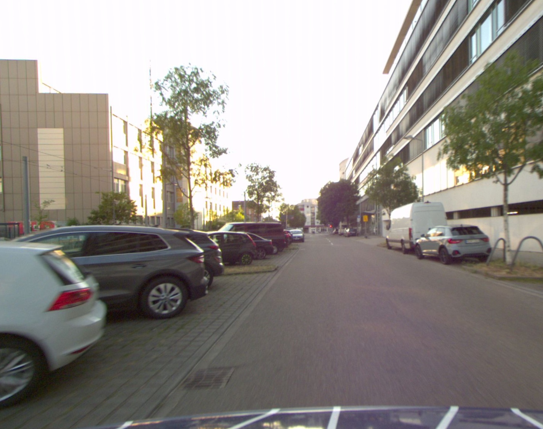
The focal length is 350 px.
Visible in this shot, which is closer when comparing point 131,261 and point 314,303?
point 131,261

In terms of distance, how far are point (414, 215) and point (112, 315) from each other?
13.6 metres

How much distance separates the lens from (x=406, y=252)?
1685 centimetres

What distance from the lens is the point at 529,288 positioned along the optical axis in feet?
23.7

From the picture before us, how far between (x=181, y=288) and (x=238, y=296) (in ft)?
9.09

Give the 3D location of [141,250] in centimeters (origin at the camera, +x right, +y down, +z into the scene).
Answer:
(-212, 63, 645)

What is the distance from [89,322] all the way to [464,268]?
11.1m

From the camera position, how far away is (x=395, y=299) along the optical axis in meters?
7.30

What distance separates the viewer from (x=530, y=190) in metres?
13.8

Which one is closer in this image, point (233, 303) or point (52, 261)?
point (52, 261)

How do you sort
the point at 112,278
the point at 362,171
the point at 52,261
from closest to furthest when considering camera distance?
the point at 52,261 → the point at 112,278 → the point at 362,171

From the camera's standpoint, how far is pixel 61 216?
56.2m

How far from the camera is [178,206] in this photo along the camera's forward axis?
255ft

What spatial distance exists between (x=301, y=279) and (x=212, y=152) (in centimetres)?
518

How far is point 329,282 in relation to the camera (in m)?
10.3

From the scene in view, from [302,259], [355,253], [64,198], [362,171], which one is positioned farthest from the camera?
[362,171]

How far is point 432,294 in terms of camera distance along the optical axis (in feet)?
24.5

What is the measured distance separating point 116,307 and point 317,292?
4704mm

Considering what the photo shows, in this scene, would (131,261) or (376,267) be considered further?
(376,267)

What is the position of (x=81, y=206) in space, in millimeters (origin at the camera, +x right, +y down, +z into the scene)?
(-26121, -993, 55909)

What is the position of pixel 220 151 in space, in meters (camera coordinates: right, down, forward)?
(-1.58, -2.13, 12.60)

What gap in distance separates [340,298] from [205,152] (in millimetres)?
7628

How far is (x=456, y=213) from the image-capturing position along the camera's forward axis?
2275 centimetres
